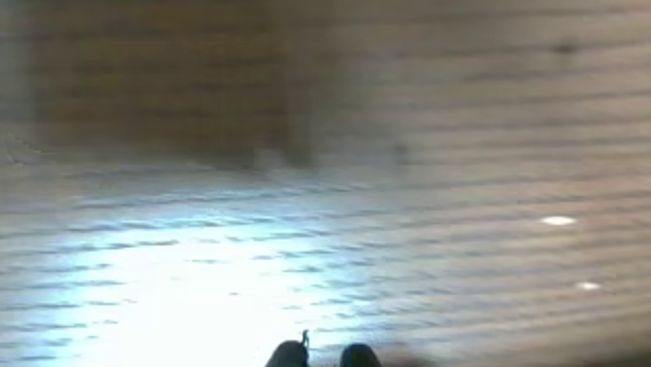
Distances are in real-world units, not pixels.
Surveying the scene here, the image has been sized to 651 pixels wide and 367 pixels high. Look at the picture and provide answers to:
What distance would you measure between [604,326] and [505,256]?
0.03 metres

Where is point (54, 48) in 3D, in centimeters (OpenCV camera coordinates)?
(-4.6, -2.3, 11.2)

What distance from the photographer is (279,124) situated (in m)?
0.12

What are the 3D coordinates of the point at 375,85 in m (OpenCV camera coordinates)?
(0.009, -0.018, 0.124)

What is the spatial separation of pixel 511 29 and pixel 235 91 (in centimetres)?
5.4

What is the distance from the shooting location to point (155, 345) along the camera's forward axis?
0.13 meters

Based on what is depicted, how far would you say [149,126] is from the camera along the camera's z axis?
0.389ft

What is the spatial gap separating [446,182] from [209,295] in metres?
0.05

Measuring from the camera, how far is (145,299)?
0.420 ft

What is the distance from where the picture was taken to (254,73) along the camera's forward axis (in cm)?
11.9

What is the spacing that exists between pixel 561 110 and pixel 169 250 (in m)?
0.08

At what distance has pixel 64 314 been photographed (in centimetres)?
12.6

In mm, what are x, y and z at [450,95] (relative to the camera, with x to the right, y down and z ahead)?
(24, -17, 128)

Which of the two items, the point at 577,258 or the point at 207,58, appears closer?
the point at 207,58

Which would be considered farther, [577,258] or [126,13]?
[577,258]

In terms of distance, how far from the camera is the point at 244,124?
122 millimetres

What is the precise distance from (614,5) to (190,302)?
3.97 inches

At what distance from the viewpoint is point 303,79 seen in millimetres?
121

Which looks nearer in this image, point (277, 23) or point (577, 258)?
point (277, 23)

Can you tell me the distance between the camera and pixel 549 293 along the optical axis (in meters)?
0.14
